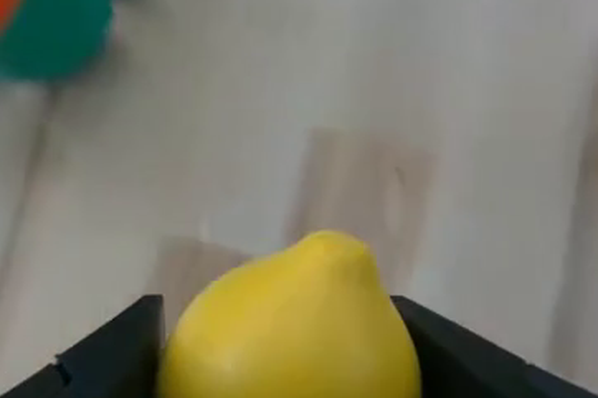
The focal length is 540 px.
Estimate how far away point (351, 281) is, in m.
0.079
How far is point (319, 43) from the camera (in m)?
0.200
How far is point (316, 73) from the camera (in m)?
0.199
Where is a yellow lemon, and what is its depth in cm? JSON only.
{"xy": [288, 379], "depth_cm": 7.3}
